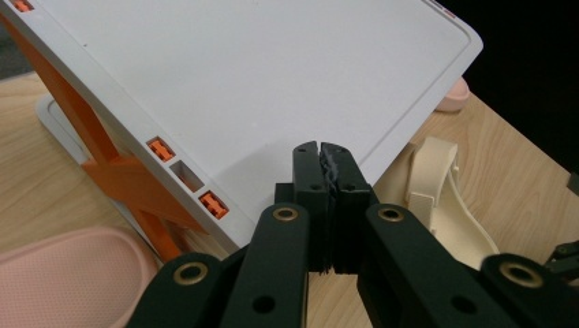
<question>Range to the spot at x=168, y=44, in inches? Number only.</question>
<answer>5.1</answer>
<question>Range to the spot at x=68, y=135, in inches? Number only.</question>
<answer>10.2</answer>
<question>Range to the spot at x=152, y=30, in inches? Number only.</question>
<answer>5.1</answer>
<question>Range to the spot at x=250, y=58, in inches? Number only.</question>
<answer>5.5</answer>
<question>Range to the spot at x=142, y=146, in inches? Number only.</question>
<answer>3.9</answer>
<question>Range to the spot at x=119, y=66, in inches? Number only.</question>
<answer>4.5</answer>
